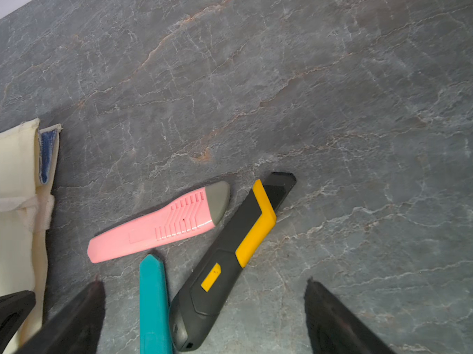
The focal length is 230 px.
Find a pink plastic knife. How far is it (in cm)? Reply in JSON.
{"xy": [156, 226], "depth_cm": 21.0}
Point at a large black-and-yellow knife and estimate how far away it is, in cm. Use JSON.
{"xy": [225, 269], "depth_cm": 17.7}
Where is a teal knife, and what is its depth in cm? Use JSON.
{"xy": [153, 308], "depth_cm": 19.7}
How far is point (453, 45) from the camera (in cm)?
16.9
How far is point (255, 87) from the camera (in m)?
0.21
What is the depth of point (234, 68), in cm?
22.4
